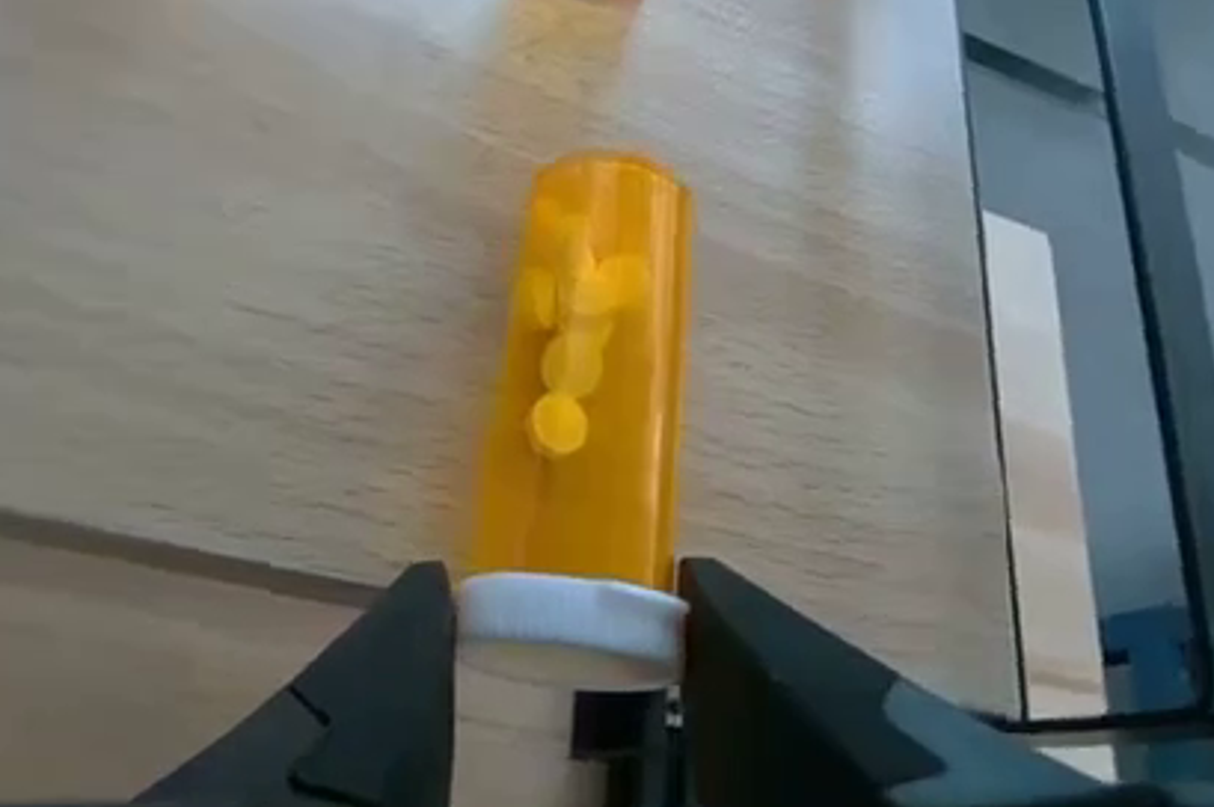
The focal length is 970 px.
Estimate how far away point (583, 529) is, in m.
0.10
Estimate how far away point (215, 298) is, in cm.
11.9
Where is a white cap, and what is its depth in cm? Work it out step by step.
Pixel: (556, 630)
Opposite edges: (461, 621), (680, 642)
Apparent span = sqrt((680 - 461)^2 + (642 - 621)^2) = 220 px
Physical span: about 2.2 cm
Depth = focal length * physical span / apparent span = 970 * 2.2 / 220 = 9.7 cm
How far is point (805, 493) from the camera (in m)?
0.14
